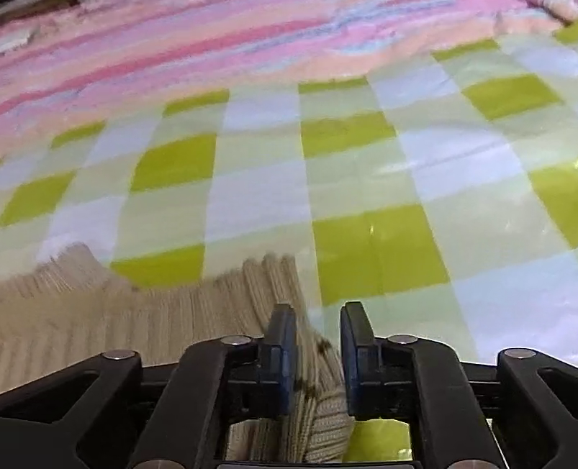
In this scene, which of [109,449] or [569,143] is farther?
[569,143]

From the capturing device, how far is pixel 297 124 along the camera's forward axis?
355 mm

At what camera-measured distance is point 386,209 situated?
0.876ft

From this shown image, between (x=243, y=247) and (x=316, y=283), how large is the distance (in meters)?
0.048

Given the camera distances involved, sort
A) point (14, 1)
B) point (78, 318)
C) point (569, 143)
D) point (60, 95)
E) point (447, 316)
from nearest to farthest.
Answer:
point (447, 316), point (78, 318), point (569, 143), point (60, 95), point (14, 1)

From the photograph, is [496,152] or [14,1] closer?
[496,152]

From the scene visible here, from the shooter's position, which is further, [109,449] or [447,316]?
[447,316]

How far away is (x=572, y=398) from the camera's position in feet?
0.245

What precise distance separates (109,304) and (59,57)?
0.627 m

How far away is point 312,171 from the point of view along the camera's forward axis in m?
0.307

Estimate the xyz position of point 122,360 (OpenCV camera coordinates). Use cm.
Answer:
(-2.8, 2.2, 8.6)

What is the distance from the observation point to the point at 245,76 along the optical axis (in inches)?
18.08

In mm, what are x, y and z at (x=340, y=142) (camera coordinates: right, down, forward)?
(31, -56, 323)

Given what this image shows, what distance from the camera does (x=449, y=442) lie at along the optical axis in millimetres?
64

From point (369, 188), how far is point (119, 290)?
0.138 metres

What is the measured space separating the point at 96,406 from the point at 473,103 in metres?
0.316

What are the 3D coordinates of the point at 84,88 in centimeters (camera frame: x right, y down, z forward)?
(-23.3, -16.0, 56.3)

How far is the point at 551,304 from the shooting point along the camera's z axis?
0.197m

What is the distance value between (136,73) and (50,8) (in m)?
0.846

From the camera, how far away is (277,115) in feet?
1.234

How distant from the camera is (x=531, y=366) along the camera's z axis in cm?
8.1

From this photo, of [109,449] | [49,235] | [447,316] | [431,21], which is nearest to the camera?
[109,449]

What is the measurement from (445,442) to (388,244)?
0.188m
